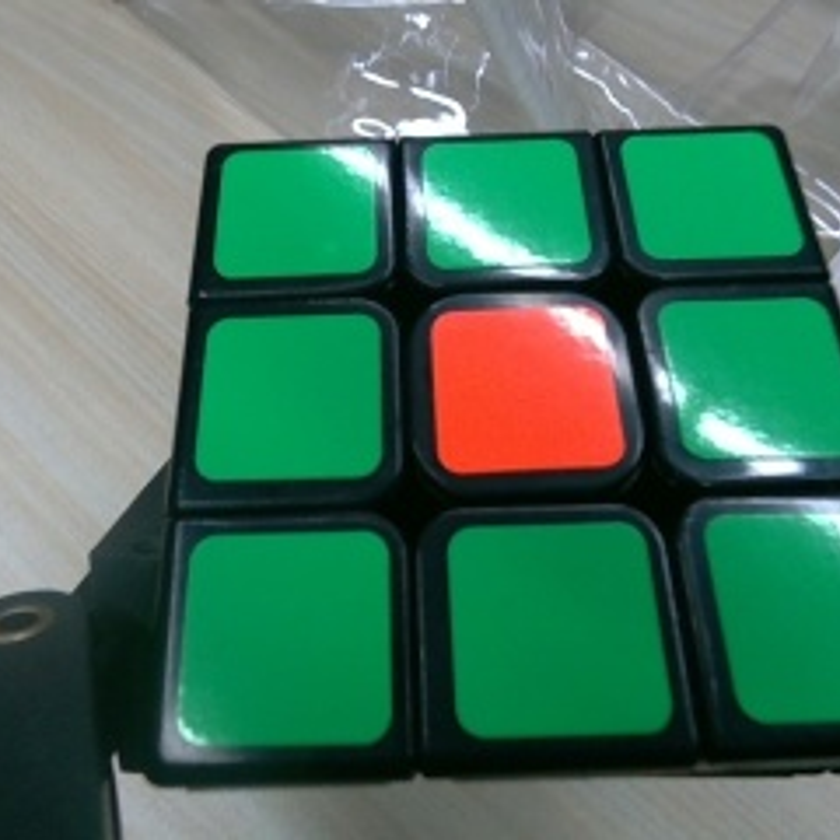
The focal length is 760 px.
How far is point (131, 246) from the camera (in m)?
0.210
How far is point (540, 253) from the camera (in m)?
0.079
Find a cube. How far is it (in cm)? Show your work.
Position in the image: (824, 670)
Opposite edges: (814, 497), (826, 759)
Size in pixels = √((826 - 814)² + (759 - 497)²) = 262 px
True size ≈ 2.1 cm
Depth = focal length · true size / size in pixels = 760 · 2.1 / 262 = 6.1 cm
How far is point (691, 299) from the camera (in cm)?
7.5
